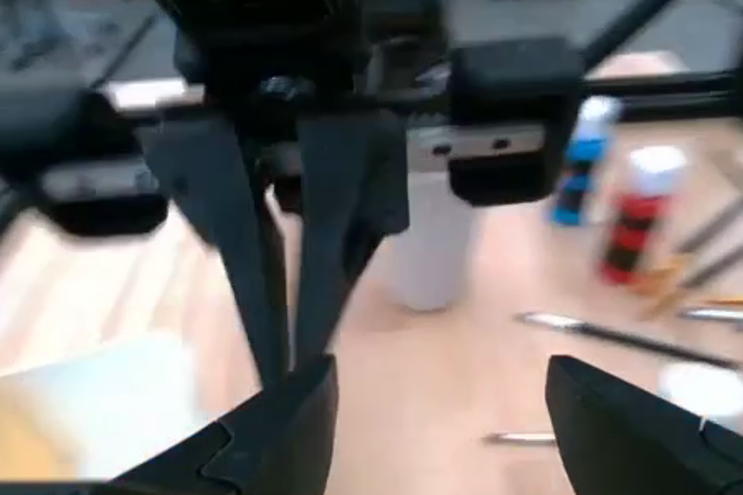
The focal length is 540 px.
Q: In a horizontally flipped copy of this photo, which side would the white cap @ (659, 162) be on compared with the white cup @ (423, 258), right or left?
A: Left
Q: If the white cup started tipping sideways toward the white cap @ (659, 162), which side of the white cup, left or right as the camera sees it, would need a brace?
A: Right
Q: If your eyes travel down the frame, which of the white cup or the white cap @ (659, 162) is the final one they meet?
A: The white cup
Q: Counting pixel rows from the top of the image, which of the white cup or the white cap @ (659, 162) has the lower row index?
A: The white cap
